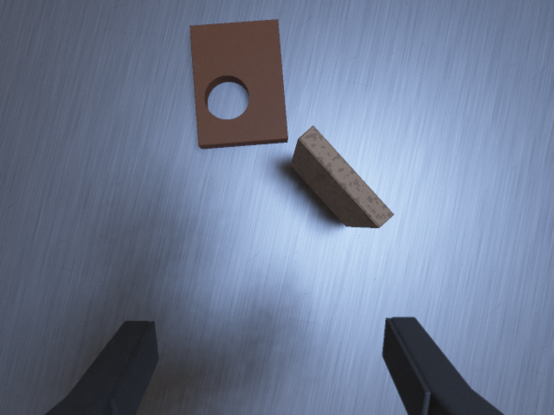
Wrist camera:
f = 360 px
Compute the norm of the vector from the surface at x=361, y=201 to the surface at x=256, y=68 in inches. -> 4.8
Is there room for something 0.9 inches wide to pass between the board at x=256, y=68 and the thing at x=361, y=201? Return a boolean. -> false
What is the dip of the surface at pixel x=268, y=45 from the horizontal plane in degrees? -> 0
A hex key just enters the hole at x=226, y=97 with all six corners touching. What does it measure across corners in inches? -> 1.1
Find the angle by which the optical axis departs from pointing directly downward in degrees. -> 3
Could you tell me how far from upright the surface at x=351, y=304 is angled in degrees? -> 90
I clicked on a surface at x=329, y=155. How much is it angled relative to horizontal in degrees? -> 0
